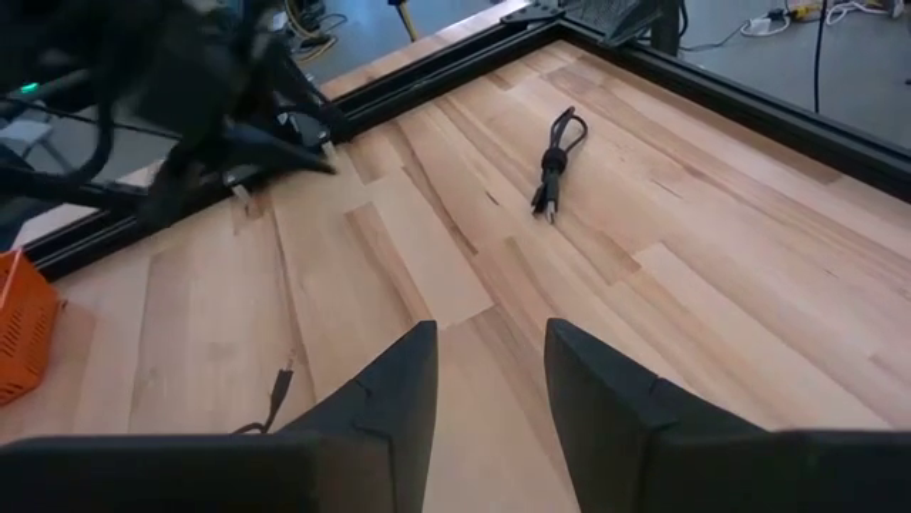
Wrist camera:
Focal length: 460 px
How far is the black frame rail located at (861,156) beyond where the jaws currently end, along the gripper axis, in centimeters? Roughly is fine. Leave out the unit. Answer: 21
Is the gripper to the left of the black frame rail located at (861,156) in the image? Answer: Yes.
